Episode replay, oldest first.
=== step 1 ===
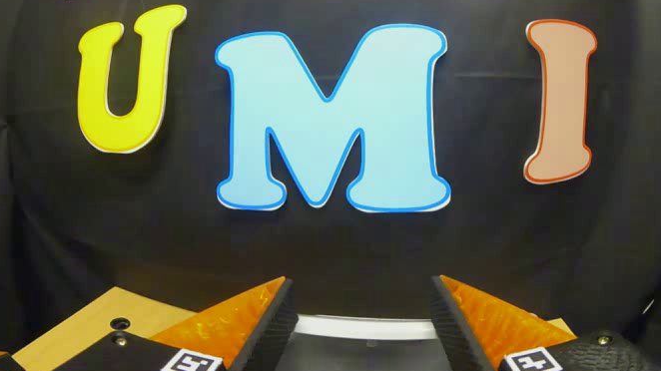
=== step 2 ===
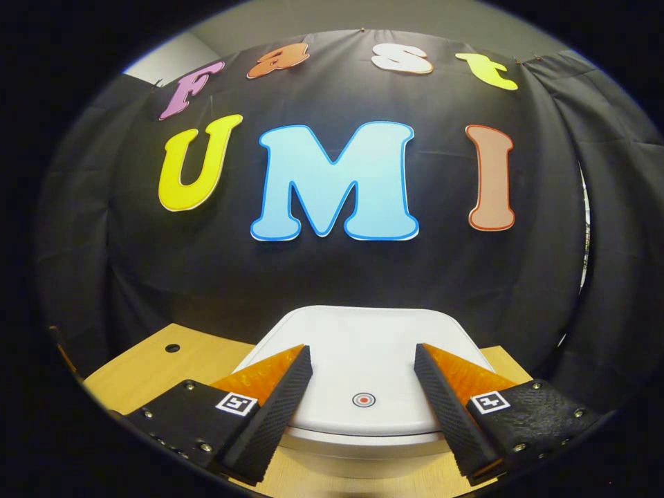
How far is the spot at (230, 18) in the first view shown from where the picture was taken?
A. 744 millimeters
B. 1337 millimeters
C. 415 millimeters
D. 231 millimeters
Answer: C.
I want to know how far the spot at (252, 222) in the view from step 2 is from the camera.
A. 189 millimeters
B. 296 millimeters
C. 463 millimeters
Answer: C.
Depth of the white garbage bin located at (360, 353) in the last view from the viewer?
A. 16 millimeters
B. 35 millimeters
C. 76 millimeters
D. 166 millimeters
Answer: D.
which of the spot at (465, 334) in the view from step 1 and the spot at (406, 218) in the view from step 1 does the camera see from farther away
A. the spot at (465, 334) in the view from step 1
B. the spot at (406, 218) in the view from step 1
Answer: B.
